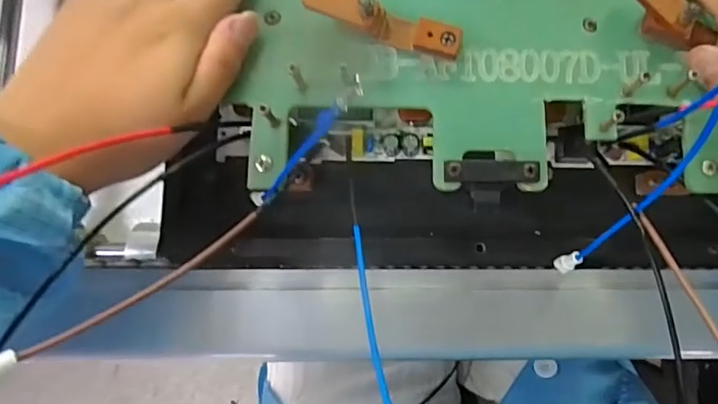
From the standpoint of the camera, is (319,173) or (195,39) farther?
(319,173)

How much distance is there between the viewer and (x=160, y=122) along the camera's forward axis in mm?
235

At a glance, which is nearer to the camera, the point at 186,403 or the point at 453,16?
the point at 453,16

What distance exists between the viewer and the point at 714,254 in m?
0.26

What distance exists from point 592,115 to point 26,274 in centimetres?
25.5

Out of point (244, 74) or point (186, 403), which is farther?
point (186, 403)

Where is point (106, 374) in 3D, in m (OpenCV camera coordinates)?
(-0.472, 0.329, 1.081)

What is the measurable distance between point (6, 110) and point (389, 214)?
17.8 cm

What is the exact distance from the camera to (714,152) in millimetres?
227

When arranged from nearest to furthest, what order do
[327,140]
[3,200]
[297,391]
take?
[3,200]
[327,140]
[297,391]

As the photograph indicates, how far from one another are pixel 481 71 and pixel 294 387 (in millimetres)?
310

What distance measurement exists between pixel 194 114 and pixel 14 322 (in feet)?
0.35

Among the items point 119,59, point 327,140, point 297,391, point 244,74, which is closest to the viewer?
point 119,59

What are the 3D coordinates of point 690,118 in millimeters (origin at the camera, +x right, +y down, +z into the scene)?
(162, -41, 231)

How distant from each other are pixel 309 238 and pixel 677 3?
0.23 metres

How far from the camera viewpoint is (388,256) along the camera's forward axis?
30.1 centimetres

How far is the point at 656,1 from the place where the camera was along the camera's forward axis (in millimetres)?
221

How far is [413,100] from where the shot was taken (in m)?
0.25

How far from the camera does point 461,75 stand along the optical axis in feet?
0.81

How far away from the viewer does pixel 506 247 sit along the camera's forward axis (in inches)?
11.37

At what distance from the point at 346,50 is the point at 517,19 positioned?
0.09 meters

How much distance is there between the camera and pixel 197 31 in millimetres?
244

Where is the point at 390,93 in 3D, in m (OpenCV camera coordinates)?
(0.017, -0.053, 0.250)
